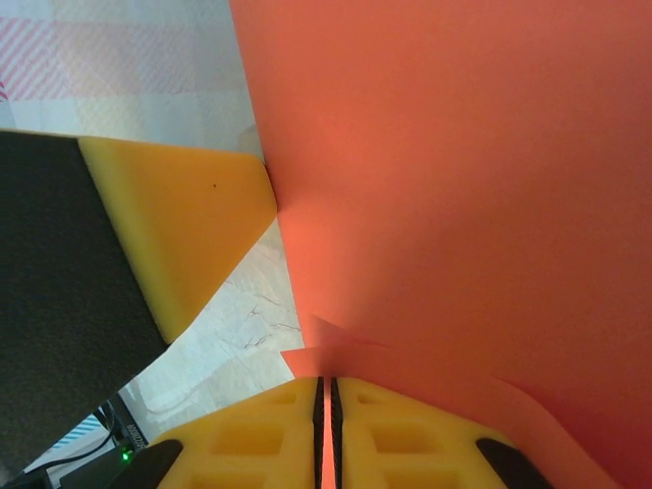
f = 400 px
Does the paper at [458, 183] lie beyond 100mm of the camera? no
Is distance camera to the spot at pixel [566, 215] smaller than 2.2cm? no
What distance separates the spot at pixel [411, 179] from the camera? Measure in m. about 0.063m
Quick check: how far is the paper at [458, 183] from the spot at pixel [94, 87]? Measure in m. about 0.184m
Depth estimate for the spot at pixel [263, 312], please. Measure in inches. about 4.6in
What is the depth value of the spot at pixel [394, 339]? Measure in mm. about 75mm
